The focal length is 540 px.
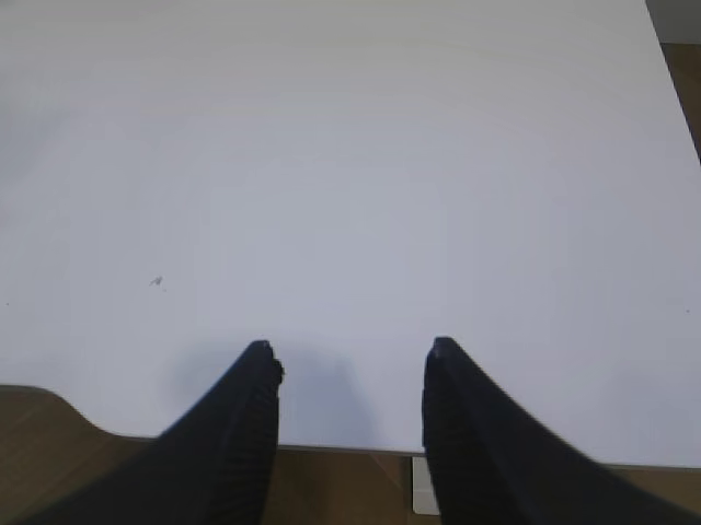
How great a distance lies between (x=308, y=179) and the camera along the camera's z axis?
0.396m

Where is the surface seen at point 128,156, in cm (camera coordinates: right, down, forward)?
(-16.7, -6.3, 40.3)

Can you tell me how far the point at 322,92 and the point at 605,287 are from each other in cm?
25.8

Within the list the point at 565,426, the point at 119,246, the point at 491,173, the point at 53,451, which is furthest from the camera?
the point at 53,451

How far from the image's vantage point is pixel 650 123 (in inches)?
16.90

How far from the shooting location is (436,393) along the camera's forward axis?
0.344 ft

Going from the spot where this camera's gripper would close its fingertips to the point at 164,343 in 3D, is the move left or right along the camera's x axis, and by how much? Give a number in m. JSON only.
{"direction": "left", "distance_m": 0.115}

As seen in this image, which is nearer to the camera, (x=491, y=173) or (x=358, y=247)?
(x=358, y=247)

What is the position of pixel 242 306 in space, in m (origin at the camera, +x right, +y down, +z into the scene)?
(-0.071, 0.042, 0.346)

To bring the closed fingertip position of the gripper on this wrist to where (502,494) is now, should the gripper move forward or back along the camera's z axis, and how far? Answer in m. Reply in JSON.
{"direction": "back", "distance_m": 0.054}

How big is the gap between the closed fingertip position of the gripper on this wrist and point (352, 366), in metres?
0.213

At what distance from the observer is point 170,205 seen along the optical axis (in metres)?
0.383

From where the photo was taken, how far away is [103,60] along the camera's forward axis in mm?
451

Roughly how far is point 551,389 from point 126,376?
0.834ft

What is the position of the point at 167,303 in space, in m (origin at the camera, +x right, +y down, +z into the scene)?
(-0.119, 0.040, 0.346)

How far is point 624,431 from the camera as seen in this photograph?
0.313 m

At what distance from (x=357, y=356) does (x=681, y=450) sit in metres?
0.192

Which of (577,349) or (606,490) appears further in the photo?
(577,349)

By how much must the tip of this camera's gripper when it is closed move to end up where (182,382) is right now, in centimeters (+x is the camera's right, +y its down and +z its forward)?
(-10.0, 5.9, 20.1)

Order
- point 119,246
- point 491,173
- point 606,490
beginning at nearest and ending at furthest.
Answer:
point 606,490, point 119,246, point 491,173

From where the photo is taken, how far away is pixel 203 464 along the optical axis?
0.072m

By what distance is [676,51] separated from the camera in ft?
5.149

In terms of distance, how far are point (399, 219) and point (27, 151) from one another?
0.280 metres

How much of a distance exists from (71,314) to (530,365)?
0.288m

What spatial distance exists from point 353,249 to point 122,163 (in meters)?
0.185

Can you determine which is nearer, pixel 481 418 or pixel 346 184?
pixel 481 418

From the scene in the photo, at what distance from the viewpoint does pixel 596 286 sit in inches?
14.09
